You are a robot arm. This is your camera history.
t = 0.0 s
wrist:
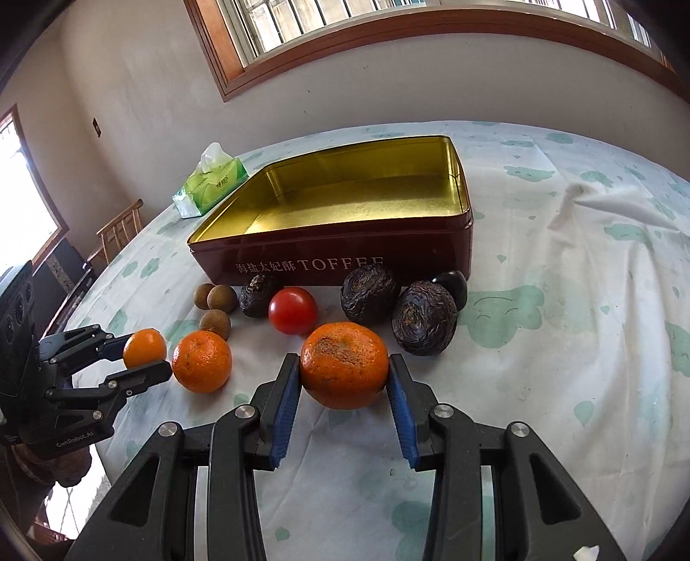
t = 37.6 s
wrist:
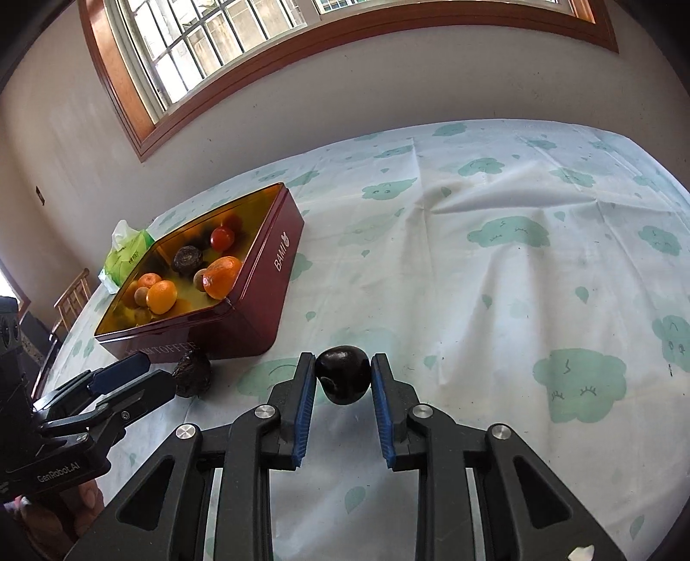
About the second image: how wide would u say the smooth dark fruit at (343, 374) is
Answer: 2.4 cm
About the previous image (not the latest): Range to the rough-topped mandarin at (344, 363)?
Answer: 10.6 cm
